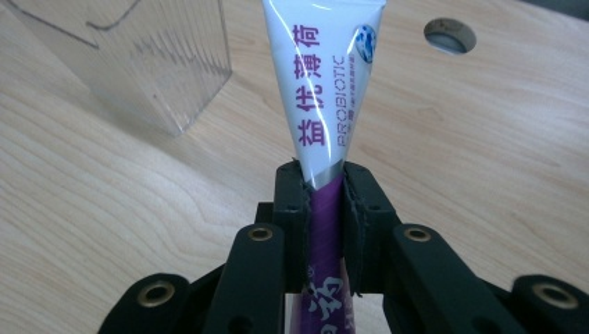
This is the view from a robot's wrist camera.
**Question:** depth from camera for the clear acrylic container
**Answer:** 18 cm

